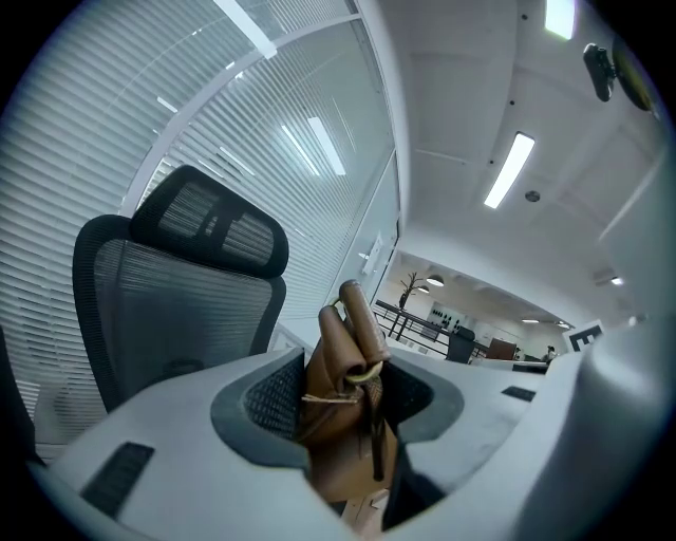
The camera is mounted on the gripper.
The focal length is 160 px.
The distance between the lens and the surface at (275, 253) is 41 cm.
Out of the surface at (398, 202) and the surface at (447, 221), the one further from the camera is the surface at (447, 221).
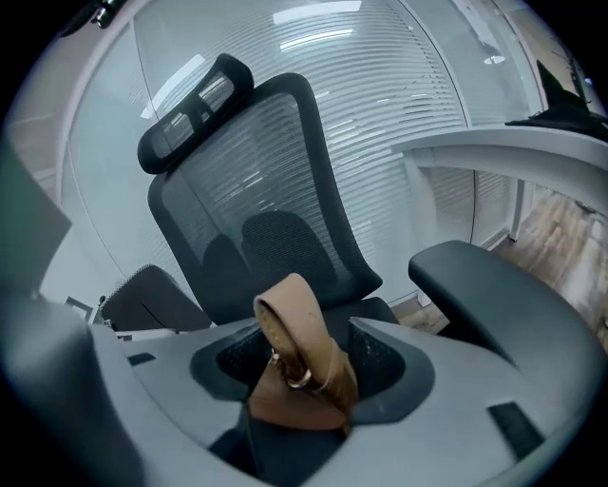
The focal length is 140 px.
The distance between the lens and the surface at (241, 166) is 27 cm.
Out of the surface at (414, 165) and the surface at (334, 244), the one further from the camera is the surface at (414, 165).
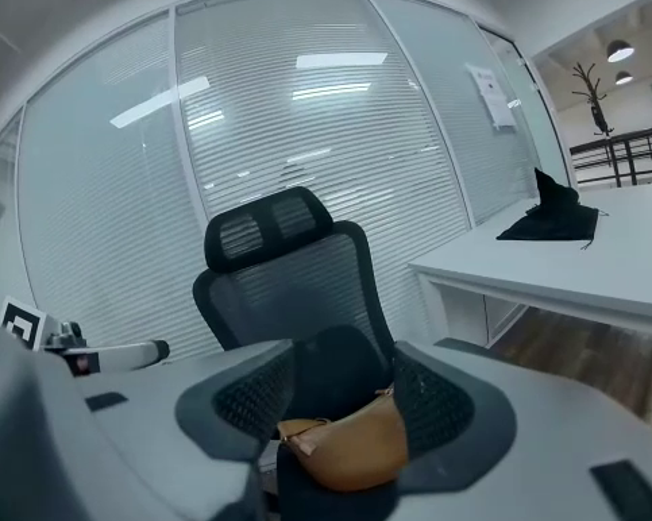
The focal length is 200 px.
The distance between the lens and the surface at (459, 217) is 85 cm.
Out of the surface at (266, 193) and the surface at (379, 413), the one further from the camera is the surface at (266, 193).
